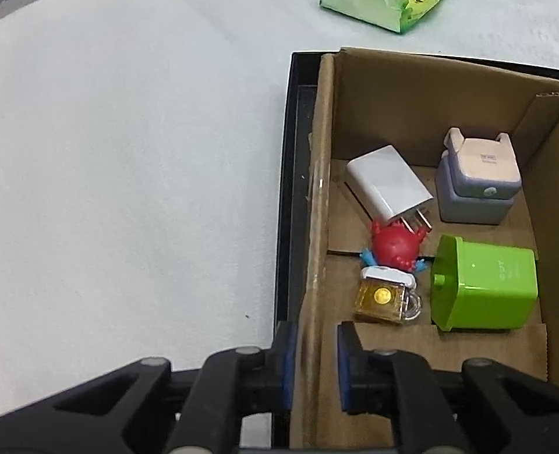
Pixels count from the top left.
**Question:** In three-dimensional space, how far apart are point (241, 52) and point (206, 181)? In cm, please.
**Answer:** approximately 14 centimeters

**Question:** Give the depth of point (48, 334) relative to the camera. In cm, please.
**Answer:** approximately 26 centimeters

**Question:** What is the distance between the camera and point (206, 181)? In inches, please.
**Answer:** approximately 12 inches

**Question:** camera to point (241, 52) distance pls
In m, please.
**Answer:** approximately 0.37 meters

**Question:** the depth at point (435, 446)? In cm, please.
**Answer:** approximately 6 centimeters

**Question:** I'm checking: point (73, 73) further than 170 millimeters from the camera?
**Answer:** yep

